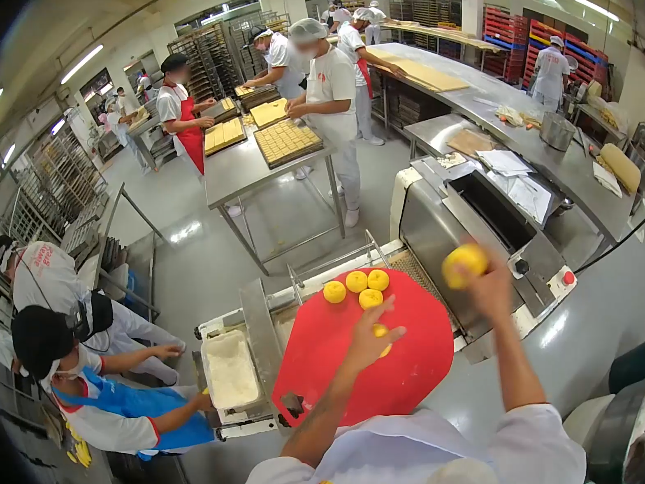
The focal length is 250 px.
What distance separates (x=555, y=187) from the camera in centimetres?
90.2

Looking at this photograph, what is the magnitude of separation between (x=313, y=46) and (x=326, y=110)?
0.40 m

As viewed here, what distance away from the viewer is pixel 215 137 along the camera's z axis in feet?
4.87

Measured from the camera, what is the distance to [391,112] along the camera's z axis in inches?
84.03

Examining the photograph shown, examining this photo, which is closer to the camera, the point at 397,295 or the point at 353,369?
the point at 353,369

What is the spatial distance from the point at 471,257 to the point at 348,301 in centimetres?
36.6

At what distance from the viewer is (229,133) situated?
153.1cm

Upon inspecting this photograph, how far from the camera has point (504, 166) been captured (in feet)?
3.33

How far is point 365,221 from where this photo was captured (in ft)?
7.05

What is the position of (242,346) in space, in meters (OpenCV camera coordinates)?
(-0.252, 0.322, 0.709)

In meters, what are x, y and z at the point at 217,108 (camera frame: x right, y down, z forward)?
(-0.815, -1.005, 1.611)

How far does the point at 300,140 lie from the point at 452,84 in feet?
4.17

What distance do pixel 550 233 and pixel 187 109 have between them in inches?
119.14

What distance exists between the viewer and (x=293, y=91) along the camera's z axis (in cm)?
182.2

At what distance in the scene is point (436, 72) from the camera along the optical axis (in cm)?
158.6

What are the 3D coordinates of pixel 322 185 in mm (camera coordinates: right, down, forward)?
(-1, -457, 2002)

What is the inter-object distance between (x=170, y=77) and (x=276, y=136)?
3.684ft

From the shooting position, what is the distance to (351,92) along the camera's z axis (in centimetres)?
119.2

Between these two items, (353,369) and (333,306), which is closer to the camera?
(353,369)

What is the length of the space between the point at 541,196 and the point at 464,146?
0.51 m
